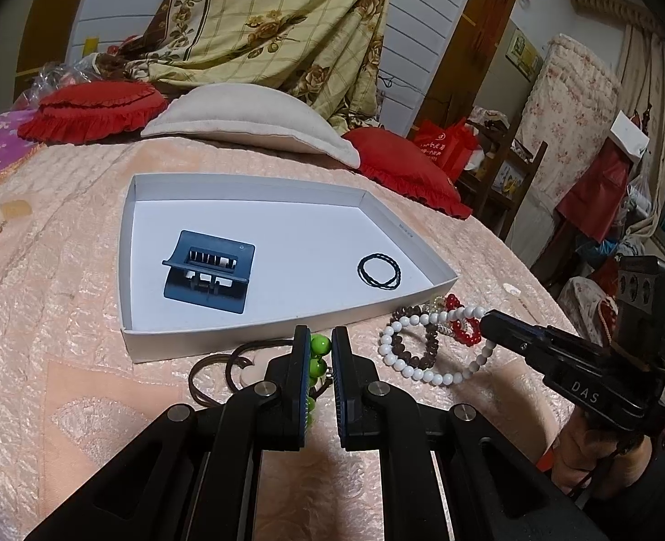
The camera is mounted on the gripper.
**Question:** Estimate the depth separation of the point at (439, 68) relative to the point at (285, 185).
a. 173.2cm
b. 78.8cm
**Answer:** b

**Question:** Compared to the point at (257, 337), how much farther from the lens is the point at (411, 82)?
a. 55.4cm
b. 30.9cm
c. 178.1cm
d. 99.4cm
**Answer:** d

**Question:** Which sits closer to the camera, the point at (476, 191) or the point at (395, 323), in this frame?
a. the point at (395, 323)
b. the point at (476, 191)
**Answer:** a

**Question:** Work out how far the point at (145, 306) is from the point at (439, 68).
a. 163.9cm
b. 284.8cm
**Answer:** a

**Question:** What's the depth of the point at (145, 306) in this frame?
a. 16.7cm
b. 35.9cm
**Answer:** a

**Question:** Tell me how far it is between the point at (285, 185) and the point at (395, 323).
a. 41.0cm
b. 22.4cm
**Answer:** b

